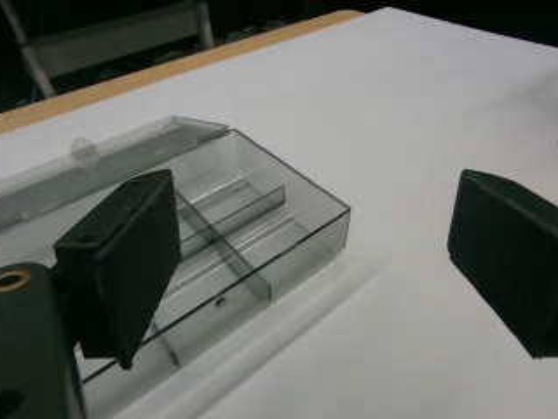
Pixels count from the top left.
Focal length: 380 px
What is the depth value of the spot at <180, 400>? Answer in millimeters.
190 mm
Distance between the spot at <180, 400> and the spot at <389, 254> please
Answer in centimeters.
15.3 cm
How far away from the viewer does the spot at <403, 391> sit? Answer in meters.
0.186 m
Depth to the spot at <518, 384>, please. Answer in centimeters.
18.5 cm
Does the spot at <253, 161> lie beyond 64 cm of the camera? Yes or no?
no
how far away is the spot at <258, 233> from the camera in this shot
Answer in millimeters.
267 mm
